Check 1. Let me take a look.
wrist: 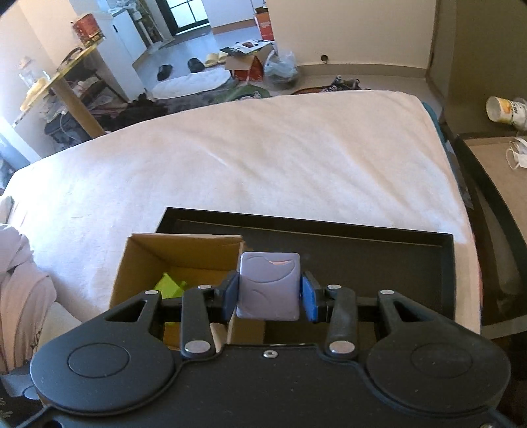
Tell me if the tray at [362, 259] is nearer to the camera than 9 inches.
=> no
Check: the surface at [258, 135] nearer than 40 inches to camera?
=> yes
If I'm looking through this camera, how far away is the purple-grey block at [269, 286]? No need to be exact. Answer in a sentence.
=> The purple-grey block at [269, 286] appears at a camera distance of 5 inches.
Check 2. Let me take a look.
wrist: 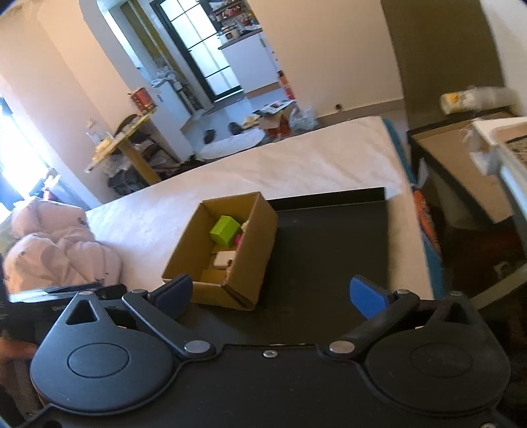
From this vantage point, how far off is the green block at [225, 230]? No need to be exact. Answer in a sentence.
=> The green block at [225, 230] is at a depth of 19 inches.
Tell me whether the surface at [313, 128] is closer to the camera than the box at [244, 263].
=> no
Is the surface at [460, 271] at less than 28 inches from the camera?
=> yes
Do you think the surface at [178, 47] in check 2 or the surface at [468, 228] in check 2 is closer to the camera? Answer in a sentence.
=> In the comparison between the surface at [178, 47] in check 2 and the surface at [468, 228] in check 2, the closer to the camera is the surface at [468, 228] in check 2.
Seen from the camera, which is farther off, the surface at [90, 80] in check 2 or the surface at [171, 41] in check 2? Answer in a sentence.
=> From the camera's viewpoint, the farther of the surface at [90, 80] in check 2 and the surface at [171, 41] in check 2 is the surface at [171, 41] in check 2.
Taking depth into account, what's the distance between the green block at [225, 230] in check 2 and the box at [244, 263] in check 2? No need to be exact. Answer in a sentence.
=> A straight line from the green block at [225, 230] in check 2 to the box at [244, 263] in check 2 would be 5 inches long.
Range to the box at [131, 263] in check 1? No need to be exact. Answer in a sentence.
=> The estimated depth of the box at [131, 263] in check 1 from the camera is 10 inches.
